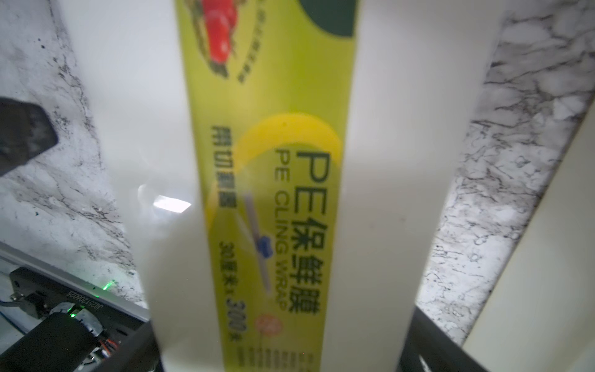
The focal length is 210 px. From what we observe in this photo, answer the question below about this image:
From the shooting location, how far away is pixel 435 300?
6.53 inches

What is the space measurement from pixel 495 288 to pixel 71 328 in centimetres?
42.5

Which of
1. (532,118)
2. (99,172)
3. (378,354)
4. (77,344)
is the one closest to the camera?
(378,354)

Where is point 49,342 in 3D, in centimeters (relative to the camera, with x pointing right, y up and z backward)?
(-26.3, -16.3, -22.7)

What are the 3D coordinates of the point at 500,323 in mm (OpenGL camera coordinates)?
(160, -101, -159)

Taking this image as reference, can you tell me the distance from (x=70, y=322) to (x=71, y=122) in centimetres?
22.6

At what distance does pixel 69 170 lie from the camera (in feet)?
0.632

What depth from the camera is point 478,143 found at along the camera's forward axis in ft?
0.417

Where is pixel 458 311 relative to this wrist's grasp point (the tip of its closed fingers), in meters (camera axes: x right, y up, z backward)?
(0.132, -0.045, -0.070)

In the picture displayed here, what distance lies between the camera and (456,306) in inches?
6.46

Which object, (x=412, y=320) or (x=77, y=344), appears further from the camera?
(x=77, y=344)

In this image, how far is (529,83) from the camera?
11.4 cm

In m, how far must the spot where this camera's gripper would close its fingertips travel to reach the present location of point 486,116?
0.146

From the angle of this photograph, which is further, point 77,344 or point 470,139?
point 77,344

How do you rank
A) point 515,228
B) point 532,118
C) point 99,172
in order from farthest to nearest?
point 99,172, point 515,228, point 532,118

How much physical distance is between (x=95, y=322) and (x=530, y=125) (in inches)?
17.38

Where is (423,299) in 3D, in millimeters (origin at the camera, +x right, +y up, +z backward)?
(107, -88, -168)

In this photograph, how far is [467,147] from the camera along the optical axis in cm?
12.9

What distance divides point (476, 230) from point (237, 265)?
16.9 cm

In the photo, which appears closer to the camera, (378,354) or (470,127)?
(378,354)

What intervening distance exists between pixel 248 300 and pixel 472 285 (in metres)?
0.184

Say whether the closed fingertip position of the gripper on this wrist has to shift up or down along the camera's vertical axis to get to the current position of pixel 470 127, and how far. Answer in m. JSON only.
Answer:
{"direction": "up", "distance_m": 0.081}

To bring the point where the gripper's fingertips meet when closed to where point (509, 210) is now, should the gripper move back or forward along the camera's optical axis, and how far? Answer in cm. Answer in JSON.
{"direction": "forward", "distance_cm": 4.1}

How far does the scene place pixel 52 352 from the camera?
0.223 metres

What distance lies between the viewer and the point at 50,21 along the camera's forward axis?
0.500ft

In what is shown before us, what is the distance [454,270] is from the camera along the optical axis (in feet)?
0.509

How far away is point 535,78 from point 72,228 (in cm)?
38.9
